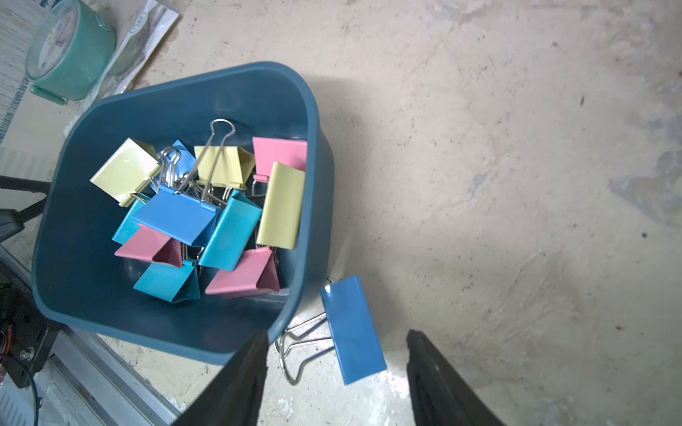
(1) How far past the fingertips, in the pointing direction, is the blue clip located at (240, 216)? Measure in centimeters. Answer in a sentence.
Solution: Ignoring sideways offset, the blue clip located at (240, 216) is ahead of the fingertips along the gripper's axis by 8.8 centimeters.
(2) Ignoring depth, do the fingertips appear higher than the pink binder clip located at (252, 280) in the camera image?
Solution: No.
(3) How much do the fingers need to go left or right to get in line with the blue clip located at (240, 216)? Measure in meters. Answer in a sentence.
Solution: Compared with the fingertips, the blue clip located at (240, 216) sits off to the side by 0.071 meters to the left.
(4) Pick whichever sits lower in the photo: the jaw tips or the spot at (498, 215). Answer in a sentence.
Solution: The jaw tips are lower in the photo.
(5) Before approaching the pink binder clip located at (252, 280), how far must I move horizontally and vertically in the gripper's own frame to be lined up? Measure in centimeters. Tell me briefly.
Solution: Go 6.0 centimeters to the left and 2.6 centimeters down.
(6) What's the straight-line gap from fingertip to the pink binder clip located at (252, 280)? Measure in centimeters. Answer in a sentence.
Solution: Right now, the pink binder clip located at (252, 280) is 9.2 centimeters from the gripper tips.
